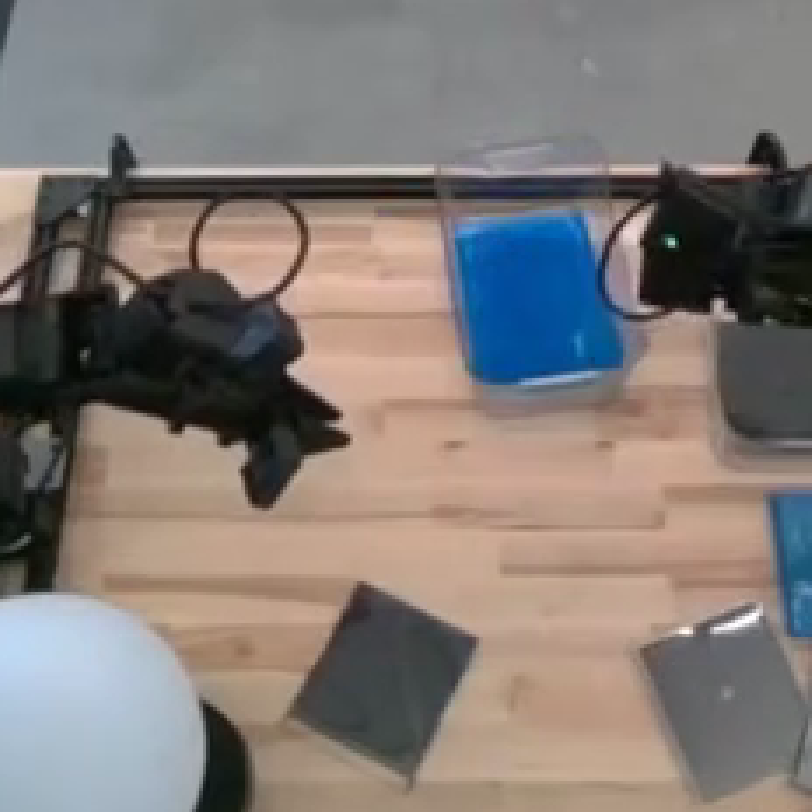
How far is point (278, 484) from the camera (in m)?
0.803
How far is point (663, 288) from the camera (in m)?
0.914
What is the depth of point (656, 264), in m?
0.916
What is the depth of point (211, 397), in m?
0.820
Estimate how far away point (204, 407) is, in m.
0.820
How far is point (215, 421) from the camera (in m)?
0.832
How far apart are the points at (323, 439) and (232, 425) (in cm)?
8.0
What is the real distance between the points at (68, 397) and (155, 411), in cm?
7.5
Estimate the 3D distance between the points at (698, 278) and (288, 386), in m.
0.347
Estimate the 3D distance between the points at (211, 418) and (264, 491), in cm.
7.3
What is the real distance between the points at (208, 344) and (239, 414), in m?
0.108
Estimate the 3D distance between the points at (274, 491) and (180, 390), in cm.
10.0
